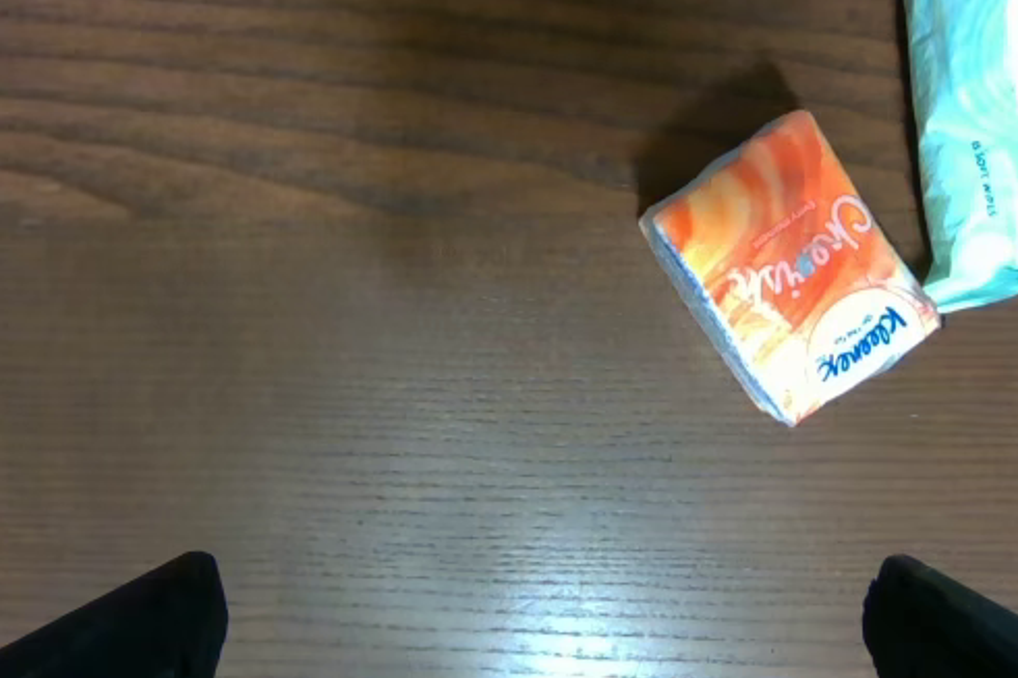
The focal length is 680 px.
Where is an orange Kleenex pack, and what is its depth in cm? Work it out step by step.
Pixel: (813, 309)
Edge pixels: (717, 160), (859, 382)
Apparent size = √((859 − 717)² + (382 − 160)²) = 264 px
Real size ≈ 7.3 cm
Distance from the camera = focal length × real size / apparent size = 680 × 7.3 / 264 = 18.8 cm
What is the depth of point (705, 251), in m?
0.181
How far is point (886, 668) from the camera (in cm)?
9.0
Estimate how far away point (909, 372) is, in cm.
21.7
